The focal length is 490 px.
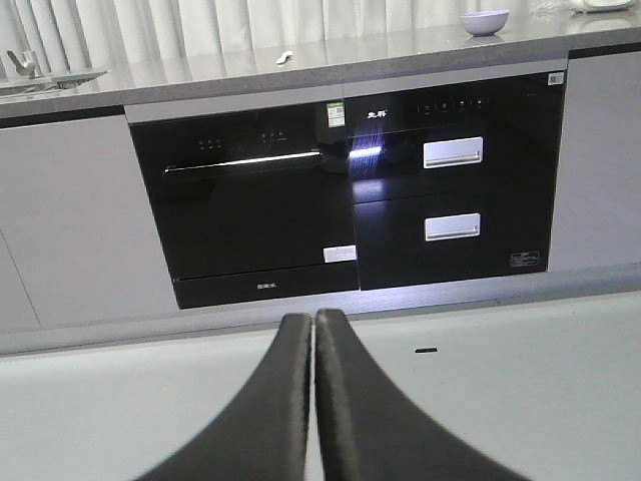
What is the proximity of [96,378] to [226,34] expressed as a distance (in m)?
1.253

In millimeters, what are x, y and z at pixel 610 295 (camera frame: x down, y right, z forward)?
(236, 963, 1603)

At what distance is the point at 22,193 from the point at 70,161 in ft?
0.590

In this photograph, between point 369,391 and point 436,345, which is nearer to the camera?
point 369,391

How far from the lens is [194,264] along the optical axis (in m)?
1.538

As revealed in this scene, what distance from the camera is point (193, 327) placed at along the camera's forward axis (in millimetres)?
1654

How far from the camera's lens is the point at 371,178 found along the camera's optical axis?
1430 millimetres

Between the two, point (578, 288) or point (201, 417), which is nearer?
point (201, 417)

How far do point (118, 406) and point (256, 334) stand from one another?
44.9 cm

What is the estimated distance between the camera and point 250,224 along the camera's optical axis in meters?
1.483

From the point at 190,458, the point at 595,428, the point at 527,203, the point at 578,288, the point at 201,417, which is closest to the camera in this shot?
the point at 190,458

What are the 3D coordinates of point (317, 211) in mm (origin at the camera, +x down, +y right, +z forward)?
(-25, 32, 1472)

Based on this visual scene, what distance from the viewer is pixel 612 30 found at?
1.248 metres

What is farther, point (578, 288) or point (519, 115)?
point (578, 288)

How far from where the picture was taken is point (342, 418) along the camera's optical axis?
79 millimetres

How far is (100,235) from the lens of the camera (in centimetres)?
148.6

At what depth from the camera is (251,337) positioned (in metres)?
1.620

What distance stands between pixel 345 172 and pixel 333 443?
134.4 cm

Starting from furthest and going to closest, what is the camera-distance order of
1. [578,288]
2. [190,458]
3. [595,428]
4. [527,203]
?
[578,288] → [527,203] → [595,428] → [190,458]

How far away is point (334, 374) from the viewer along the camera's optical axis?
3.64 inches

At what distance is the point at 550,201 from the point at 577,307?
0.359 metres

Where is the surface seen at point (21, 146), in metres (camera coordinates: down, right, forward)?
(-0.200, -0.771, 1.366)

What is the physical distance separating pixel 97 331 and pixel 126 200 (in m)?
0.495
